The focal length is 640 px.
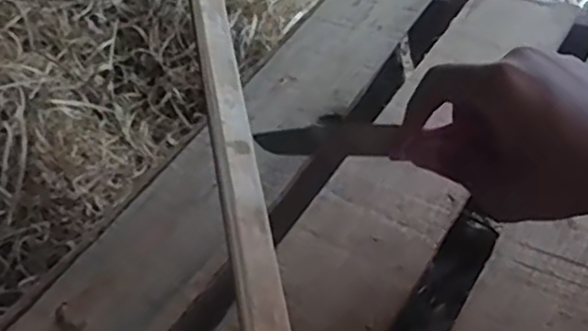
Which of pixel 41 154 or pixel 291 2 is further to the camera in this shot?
pixel 291 2

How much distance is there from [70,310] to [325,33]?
0.293 m

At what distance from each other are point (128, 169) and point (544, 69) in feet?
2.143

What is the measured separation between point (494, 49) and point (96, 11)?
715 millimetres

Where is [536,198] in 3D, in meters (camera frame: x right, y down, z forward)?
(0.125, 0.017, 0.315)

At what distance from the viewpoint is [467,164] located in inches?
13.38

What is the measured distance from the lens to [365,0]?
58.1 centimetres

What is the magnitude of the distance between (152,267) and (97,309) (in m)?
0.040

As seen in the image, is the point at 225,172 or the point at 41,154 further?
the point at 41,154

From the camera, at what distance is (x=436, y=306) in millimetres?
764

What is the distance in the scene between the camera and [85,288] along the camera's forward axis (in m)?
0.431

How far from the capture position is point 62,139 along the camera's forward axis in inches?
34.14

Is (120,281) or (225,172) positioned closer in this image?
(225,172)

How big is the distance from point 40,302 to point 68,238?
1.366 feet

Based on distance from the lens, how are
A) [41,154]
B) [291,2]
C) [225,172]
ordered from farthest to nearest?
[291,2] > [41,154] > [225,172]

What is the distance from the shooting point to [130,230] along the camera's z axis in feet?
1.508

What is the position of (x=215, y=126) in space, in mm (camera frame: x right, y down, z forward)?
(-37, -19, 324)

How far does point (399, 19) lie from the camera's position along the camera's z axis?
55.4 cm

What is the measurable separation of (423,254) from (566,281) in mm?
90

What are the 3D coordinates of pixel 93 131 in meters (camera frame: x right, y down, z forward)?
(-0.258, -0.044, 0.900)

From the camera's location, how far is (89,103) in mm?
921

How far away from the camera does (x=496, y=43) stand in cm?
51.3

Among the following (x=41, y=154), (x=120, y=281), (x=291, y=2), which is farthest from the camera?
(x=291, y=2)
